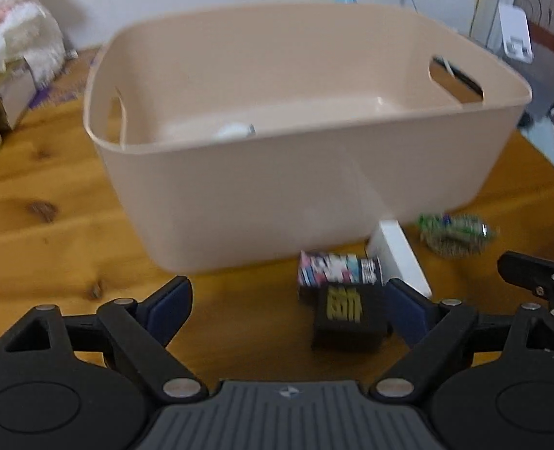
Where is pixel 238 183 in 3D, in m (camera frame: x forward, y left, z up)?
(0.175, 0.019, 0.020)

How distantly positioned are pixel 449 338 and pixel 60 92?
0.539m

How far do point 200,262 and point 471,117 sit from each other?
0.188 m

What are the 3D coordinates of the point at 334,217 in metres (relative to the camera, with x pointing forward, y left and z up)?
(0.223, -0.035, 0.005)

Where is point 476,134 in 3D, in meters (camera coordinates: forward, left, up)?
(0.198, -0.125, 0.055)

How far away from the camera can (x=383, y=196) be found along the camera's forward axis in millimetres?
220

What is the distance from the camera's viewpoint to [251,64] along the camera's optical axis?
1.091 feet

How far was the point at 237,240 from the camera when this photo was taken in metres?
0.217

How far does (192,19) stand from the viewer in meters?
0.283

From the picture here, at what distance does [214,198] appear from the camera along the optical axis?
0.180 metres

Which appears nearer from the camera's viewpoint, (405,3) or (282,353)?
(282,353)

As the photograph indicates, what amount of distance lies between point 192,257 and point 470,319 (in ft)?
0.560

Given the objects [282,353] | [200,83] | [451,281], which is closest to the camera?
[282,353]

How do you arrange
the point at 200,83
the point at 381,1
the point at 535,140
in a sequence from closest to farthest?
the point at 200,83 → the point at 535,140 → the point at 381,1

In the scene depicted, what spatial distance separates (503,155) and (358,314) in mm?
292

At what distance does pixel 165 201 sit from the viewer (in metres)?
0.175

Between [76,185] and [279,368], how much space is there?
24.4cm

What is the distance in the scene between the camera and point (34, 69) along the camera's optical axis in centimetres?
40.5

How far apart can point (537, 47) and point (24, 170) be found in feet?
3.334

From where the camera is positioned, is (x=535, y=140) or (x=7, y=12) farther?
(x=535, y=140)

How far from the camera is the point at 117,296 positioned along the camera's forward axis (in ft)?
0.769

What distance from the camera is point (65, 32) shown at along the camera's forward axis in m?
0.495
